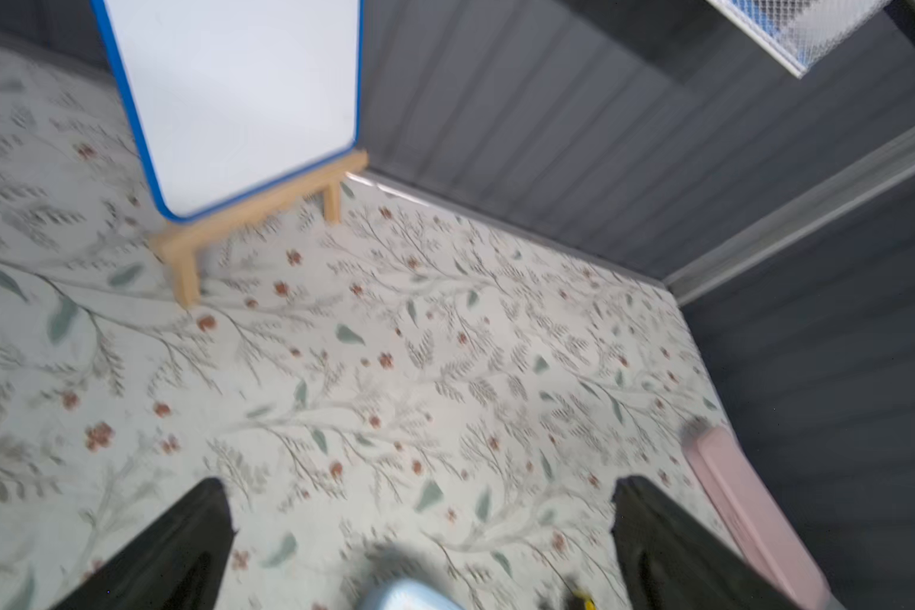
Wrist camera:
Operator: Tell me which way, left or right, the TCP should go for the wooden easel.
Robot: left
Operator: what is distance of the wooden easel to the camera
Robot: 0.300 m
